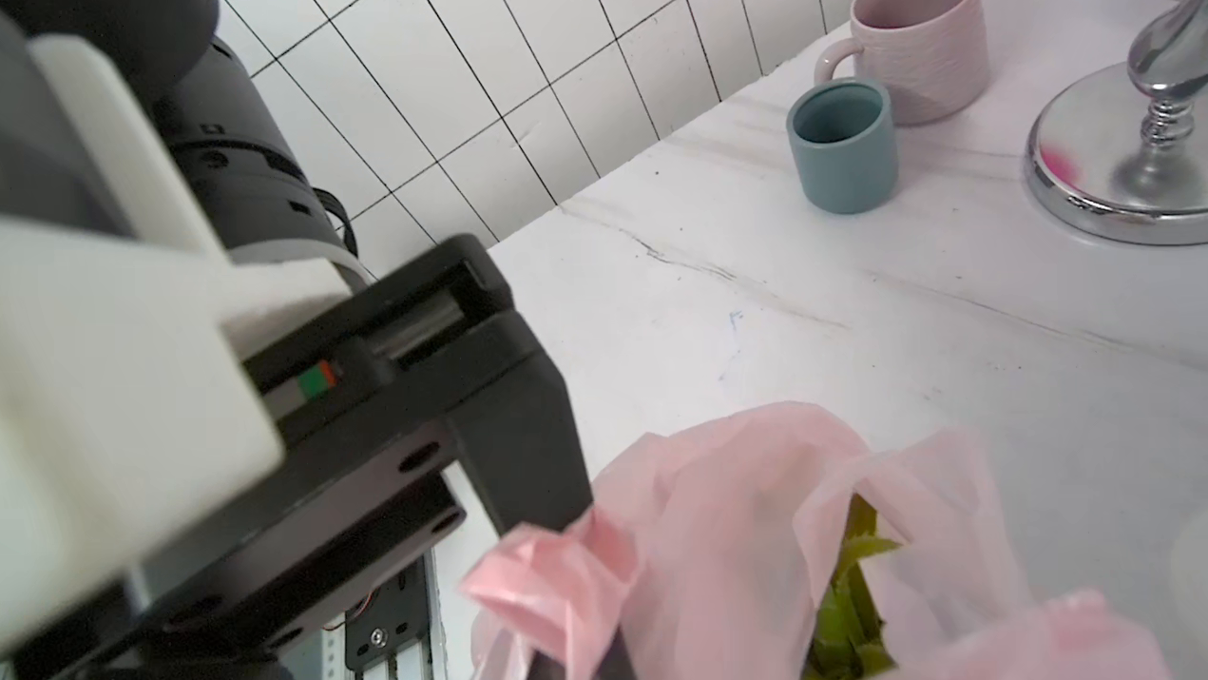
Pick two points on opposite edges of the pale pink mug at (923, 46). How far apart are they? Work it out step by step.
True size ≈ 12.4 cm
Edge pixels: (852, 4), (987, 83)
Apparent size = √((987 - 852)² + (83 - 4)²) = 156 px
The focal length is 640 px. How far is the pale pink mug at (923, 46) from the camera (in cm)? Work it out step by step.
Distance = focal length × true size / apparent size = 640 × 12.4 / 156 = 50.9 cm
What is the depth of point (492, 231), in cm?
74.3
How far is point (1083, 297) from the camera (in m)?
0.40
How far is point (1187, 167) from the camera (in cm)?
39.7
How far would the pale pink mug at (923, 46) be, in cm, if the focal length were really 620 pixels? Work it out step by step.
Distance = focal length × true size / apparent size = 620 × 12.4 / 156 = 49.3 cm
